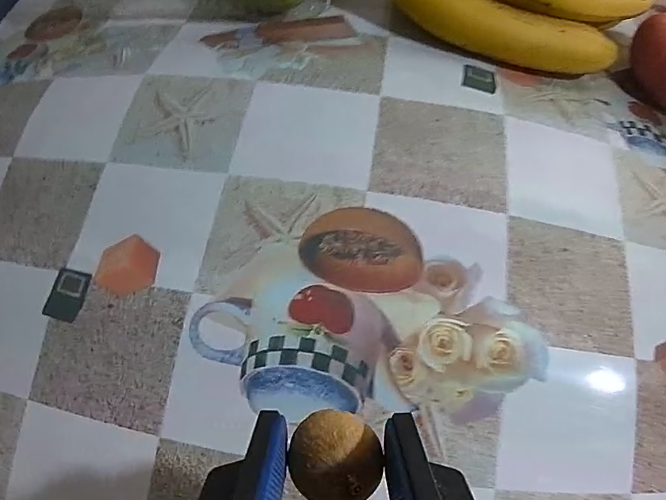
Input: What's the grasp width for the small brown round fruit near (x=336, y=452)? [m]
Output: 0.025 m.
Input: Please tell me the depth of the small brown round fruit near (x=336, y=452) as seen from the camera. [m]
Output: 0.114 m.
